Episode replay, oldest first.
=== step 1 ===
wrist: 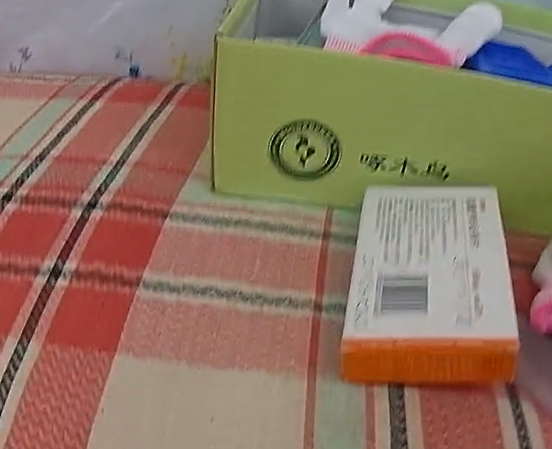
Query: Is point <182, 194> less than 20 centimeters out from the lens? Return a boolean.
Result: false
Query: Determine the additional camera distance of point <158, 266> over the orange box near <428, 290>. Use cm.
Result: Depth difference is 3.9 centimeters.
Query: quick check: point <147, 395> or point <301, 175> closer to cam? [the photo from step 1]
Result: Point <147, 395> is closest.
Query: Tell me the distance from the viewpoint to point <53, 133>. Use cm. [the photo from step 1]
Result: It's roughly 36.6 centimeters from the lens.
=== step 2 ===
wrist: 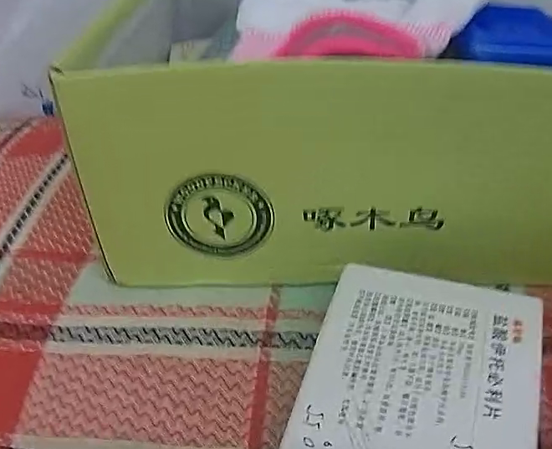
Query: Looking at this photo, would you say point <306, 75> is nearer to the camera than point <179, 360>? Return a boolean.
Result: true
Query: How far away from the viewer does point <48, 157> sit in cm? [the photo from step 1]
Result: 34.3 centimeters from the camera.
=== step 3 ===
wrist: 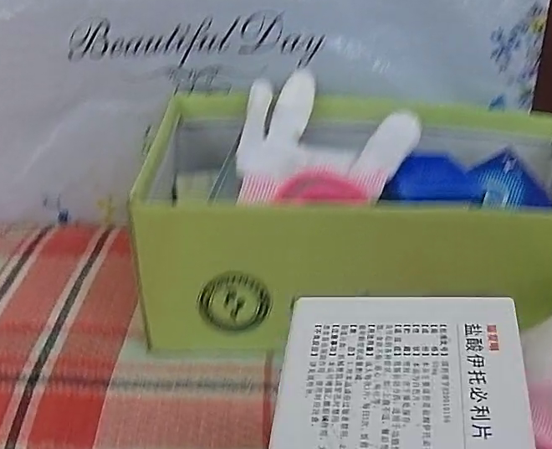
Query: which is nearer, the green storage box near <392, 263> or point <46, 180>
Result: The green storage box near <392, 263> sits closer.
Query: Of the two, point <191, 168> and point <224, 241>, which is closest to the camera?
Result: Point <224, 241>, by the look of it.
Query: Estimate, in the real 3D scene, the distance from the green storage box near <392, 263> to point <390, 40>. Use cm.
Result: I'd say 18.1 centimeters.
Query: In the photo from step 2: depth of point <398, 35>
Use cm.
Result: Depth: 16.7 centimeters.
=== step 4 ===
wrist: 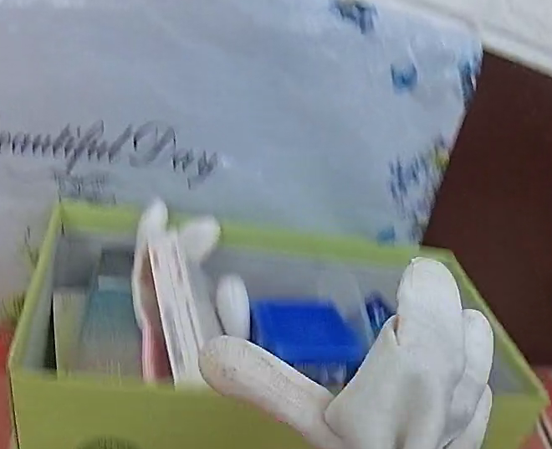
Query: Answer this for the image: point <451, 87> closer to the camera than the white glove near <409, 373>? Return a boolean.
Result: false
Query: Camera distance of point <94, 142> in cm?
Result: Around 37.2 centimeters.
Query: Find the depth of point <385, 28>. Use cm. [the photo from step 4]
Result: Somewhere near 37.1 centimeters.
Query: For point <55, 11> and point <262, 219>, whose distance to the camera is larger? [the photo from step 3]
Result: Point <55, 11>.
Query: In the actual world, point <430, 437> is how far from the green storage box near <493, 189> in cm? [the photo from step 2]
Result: They're about 8.8 centimeters apart.
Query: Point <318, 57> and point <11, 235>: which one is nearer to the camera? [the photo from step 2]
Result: Point <318, 57> is the nearer one.
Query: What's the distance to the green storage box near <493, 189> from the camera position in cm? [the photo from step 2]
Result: Depth: 18.7 centimeters.
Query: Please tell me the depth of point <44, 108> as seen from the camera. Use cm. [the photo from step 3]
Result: It's roughly 41.7 centimeters from the lens.
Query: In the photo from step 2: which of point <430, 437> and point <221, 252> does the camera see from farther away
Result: Point <221, 252> is the more distant one.
